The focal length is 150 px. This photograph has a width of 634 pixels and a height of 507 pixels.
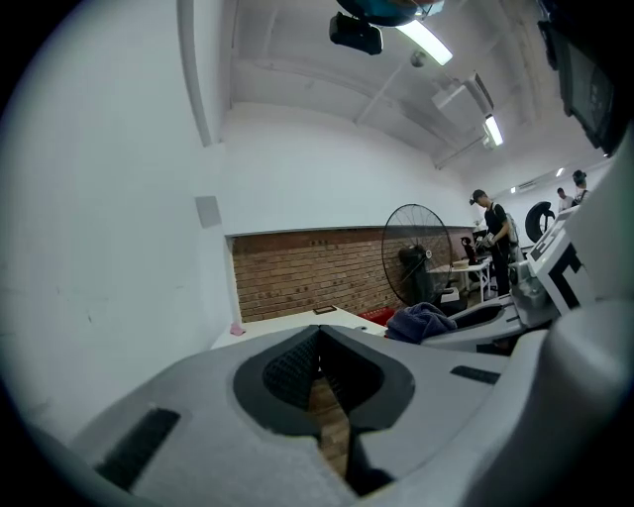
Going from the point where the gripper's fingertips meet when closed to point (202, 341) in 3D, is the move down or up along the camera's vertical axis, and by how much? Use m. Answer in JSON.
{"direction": "down", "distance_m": 0.440}

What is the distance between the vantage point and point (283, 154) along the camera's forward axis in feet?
4.230

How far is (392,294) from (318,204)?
4.413 ft

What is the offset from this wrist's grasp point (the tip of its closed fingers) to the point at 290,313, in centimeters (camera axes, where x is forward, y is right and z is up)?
(113.0, -24.1, -47.5)

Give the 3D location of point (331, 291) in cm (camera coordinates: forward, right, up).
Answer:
(140.1, 13.4, -37.1)

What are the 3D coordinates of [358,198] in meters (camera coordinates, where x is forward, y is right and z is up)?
(1.510, 0.435, 0.585)

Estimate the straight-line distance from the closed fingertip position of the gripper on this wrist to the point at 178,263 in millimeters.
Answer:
827

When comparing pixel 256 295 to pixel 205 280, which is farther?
pixel 256 295

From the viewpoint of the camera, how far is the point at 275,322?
2.978 ft

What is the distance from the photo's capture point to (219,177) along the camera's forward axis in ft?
2.968

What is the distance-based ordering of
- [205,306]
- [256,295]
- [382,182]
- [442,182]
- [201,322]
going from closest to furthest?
[201,322] < [205,306] < [256,295] < [382,182] < [442,182]

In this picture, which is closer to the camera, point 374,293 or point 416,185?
point 374,293

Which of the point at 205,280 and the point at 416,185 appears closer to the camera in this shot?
the point at 205,280

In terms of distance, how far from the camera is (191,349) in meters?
0.506

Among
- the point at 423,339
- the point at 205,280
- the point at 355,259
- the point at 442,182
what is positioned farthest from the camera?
the point at 442,182

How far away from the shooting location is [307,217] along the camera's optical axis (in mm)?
1279

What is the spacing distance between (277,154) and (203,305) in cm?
141.4

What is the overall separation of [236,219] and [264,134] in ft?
3.248

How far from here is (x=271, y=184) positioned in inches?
47.47

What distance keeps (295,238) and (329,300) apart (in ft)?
2.204

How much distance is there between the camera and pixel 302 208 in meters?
1.275

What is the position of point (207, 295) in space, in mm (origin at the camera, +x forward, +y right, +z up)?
(871, -755, -293)

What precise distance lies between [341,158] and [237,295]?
1756 millimetres

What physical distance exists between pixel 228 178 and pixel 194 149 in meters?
0.381

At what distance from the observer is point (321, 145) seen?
1.469 meters

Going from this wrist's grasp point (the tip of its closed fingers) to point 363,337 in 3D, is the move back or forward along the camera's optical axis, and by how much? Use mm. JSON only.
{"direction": "back", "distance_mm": 29}

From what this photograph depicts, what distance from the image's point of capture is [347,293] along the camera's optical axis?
1453mm
